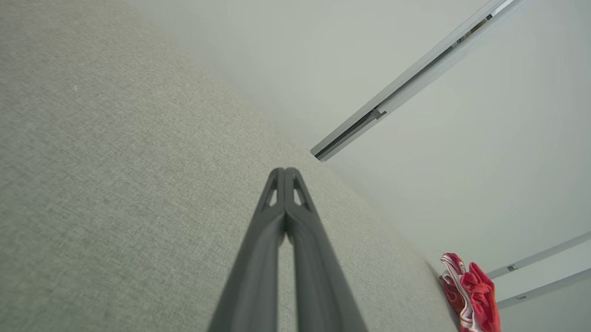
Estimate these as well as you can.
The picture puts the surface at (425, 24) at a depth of 58.9 cm.
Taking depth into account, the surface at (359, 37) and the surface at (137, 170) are 62.7 cm apart.
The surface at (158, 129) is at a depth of 22.3 cm.
